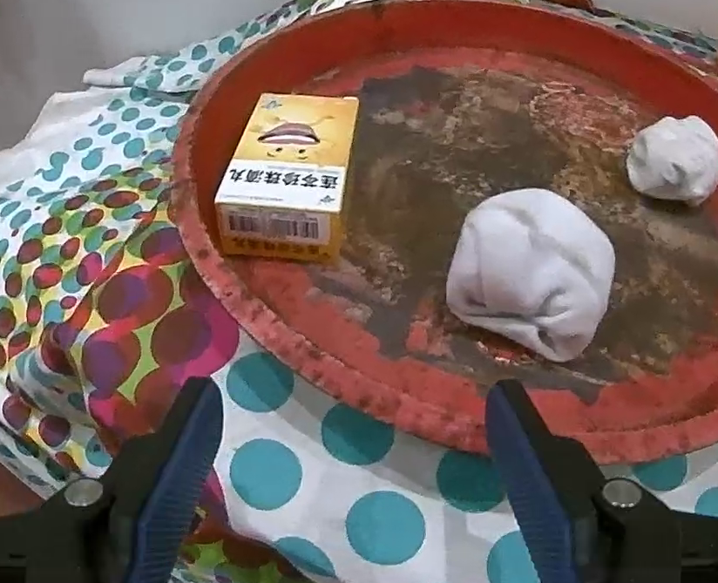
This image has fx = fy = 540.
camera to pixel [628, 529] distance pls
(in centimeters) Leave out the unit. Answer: 7
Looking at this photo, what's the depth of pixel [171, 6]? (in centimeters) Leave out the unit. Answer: 60
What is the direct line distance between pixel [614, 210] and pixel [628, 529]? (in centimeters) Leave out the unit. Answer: 22
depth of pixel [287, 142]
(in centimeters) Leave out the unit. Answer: 23
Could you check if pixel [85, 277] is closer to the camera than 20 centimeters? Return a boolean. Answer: False
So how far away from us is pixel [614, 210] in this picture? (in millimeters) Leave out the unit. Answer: 248
